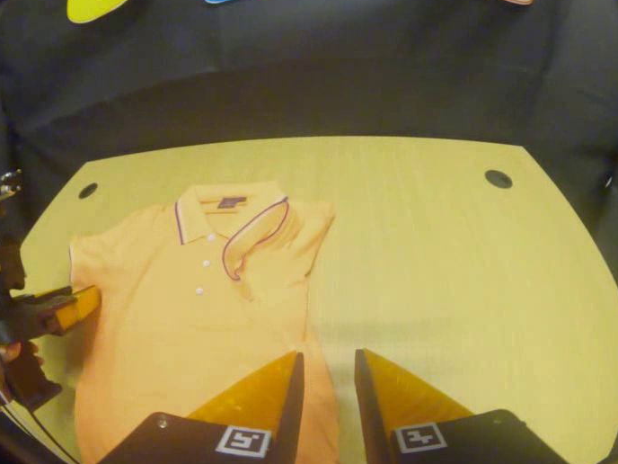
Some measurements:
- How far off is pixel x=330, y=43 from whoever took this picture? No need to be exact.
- ~17 in.
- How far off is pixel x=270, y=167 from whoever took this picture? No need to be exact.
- ~21 in.
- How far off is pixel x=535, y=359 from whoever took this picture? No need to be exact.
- ~9 in.
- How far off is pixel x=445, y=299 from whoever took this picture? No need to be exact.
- ~12 in.
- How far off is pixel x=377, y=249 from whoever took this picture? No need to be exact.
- ~14 in.
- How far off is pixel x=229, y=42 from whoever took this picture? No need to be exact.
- ~17 in.
